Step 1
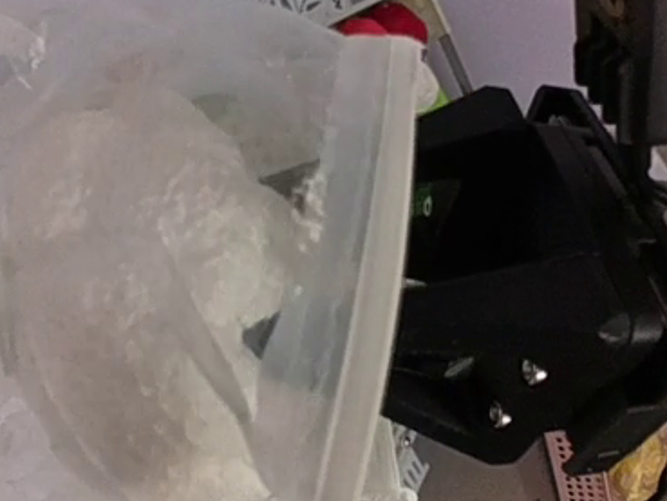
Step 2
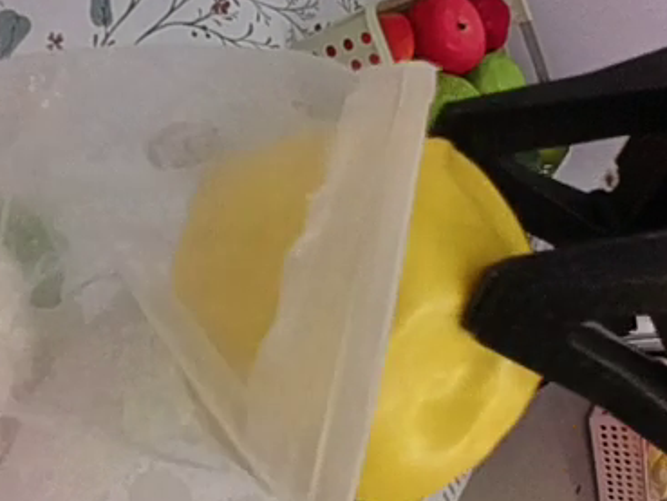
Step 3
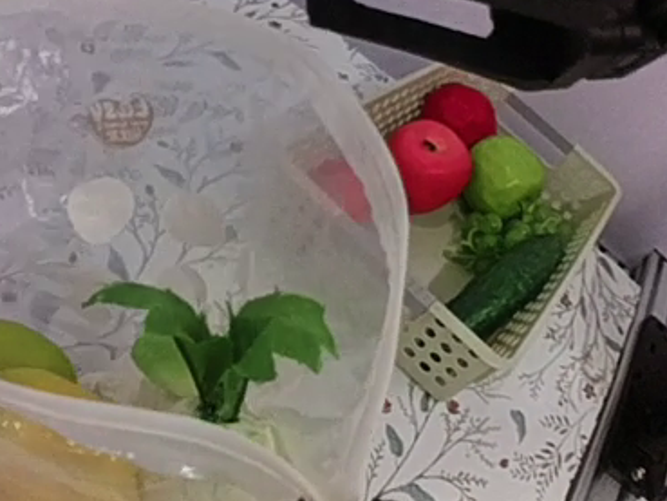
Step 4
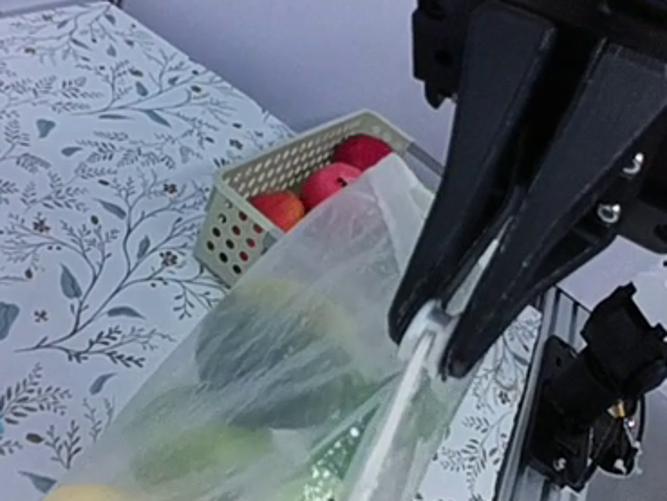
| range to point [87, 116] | 562 mm |
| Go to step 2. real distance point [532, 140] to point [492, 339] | 44 mm |
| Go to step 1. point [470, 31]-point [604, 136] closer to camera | point [604, 136] |
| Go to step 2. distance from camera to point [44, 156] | 278 mm |
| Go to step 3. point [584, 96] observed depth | 615 mm |
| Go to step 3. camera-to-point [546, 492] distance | 415 mm |
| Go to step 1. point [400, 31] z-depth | 535 mm |
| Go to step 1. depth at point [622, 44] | 113 mm |
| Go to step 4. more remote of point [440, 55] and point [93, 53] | point [93, 53] |
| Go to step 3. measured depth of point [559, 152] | 561 mm |
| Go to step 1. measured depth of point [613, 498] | 781 mm |
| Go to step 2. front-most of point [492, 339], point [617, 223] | point [492, 339] |
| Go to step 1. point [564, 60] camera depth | 594 mm |
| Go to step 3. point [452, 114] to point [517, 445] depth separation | 111 mm |
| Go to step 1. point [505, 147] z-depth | 162 mm |
